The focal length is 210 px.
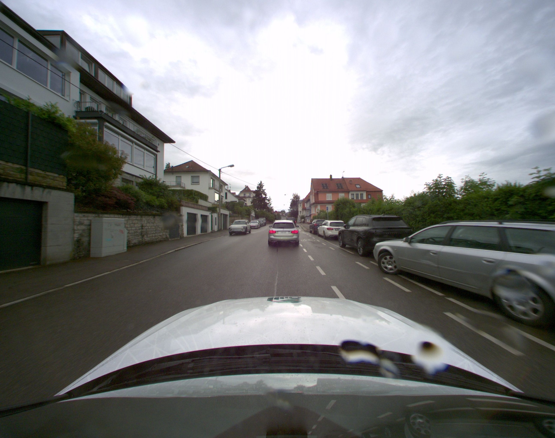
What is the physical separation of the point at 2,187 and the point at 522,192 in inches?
612

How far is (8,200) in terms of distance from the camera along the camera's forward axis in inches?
254

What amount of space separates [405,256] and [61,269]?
405 inches

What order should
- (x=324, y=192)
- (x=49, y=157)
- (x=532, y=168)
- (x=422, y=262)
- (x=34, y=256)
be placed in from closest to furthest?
(x=422, y=262), (x=532, y=168), (x=34, y=256), (x=49, y=157), (x=324, y=192)

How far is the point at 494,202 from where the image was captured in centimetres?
698

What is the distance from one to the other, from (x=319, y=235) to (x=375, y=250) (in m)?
12.3

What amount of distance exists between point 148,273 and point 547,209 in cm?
1150

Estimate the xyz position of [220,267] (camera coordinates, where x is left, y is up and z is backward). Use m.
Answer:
(2.03, -1.64, -6.91)

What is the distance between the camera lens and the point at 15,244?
21.8 feet

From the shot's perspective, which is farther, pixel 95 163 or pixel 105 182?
pixel 105 182

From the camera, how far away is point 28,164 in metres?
6.96

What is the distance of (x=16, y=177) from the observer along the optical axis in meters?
6.65

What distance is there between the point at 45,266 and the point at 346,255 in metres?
10.9

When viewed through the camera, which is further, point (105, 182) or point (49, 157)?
point (105, 182)

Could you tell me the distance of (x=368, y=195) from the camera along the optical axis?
55.1 m

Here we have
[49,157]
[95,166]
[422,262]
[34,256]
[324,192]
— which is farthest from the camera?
[324,192]

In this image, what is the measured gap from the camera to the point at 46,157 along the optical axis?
7.58m

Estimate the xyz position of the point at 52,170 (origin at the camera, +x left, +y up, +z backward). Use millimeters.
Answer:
(8533, 1748, -7760)

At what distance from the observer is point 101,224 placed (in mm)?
8900

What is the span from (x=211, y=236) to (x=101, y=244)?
11.1 meters

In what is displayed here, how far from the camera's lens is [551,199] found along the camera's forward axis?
543 centimetres

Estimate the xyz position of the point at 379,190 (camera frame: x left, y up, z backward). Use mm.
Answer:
(-26107, 7315, -55249)

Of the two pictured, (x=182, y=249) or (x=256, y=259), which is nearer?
(x=256, y=259)
